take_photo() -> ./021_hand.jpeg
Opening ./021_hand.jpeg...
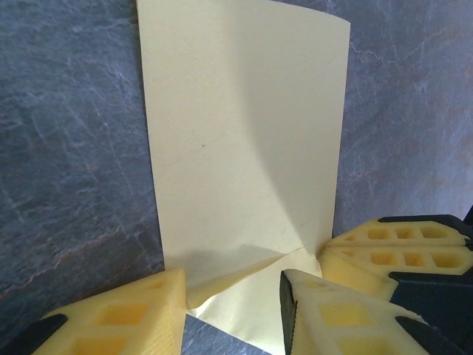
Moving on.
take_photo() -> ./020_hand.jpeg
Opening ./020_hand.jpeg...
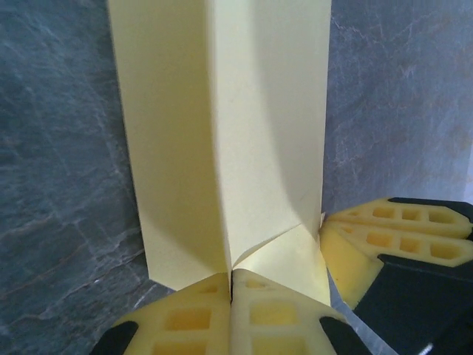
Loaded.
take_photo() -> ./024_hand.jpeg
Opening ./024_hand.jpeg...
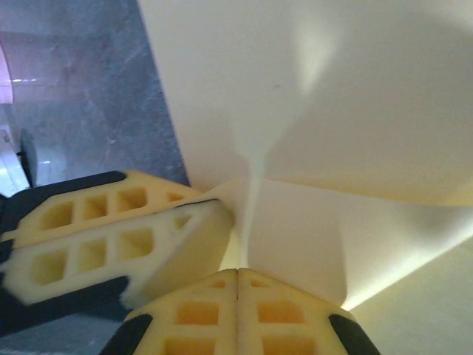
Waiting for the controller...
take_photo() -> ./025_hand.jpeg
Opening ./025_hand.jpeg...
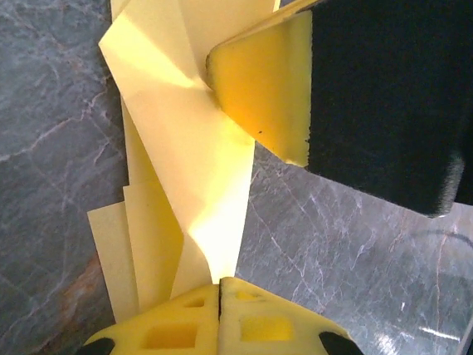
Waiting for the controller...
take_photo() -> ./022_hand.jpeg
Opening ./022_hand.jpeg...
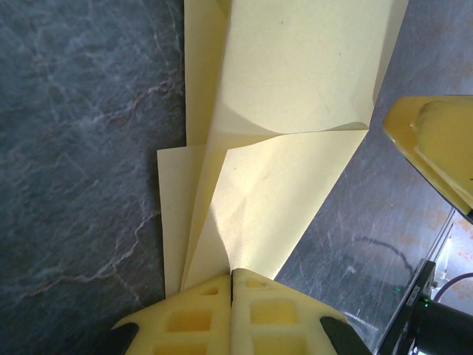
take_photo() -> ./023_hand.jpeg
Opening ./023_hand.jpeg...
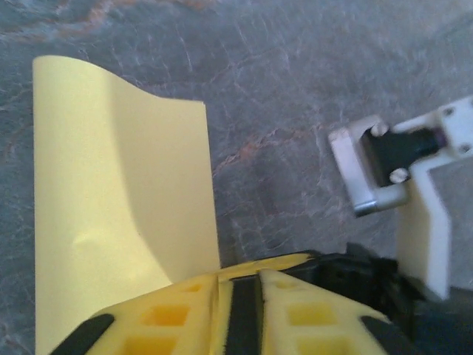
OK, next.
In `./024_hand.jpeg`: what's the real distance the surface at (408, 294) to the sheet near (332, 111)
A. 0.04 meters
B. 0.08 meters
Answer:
A.
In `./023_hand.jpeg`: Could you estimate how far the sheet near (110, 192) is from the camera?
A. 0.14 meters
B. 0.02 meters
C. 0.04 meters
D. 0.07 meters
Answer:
A.
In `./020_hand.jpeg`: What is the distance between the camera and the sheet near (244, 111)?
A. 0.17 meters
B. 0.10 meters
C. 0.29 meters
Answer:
B.
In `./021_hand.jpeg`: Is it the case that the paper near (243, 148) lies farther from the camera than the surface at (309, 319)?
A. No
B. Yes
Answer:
B.
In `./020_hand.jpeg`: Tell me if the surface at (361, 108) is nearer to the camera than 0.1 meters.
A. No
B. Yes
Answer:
A.
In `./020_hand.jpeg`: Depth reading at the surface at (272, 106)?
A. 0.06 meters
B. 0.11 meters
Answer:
B.
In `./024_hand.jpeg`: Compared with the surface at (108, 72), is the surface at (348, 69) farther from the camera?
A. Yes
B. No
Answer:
B.
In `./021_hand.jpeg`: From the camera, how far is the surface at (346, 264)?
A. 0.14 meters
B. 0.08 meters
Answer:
A.
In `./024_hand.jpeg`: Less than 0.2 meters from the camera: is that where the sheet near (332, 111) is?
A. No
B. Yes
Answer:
B.
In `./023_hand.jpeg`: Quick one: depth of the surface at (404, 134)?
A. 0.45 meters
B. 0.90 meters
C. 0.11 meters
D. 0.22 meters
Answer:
C.
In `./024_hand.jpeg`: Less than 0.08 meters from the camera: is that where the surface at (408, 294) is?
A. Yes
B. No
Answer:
A.
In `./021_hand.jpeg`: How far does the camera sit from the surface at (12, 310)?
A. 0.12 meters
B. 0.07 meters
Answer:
B.
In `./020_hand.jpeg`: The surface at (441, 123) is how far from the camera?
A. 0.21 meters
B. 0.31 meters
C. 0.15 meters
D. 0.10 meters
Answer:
B.
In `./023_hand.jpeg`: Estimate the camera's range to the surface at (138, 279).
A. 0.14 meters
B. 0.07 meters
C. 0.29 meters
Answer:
A.
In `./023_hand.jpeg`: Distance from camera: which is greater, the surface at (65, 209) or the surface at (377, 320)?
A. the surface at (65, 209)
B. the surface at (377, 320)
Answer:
A.
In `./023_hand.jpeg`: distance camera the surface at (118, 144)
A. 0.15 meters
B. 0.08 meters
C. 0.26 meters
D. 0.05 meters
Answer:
A.
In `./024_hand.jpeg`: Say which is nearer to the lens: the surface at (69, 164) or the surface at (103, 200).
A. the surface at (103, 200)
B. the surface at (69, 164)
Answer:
A.
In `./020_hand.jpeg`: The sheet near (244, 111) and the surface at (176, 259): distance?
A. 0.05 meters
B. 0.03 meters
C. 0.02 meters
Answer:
A.
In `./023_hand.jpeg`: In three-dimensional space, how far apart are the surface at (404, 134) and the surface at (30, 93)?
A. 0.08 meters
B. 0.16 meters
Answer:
B.
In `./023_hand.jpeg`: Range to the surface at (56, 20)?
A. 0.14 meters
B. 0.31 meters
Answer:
A.
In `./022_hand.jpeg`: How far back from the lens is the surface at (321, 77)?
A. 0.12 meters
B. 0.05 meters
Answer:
A.
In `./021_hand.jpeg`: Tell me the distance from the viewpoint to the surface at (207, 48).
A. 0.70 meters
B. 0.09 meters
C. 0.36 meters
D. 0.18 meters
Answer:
B.
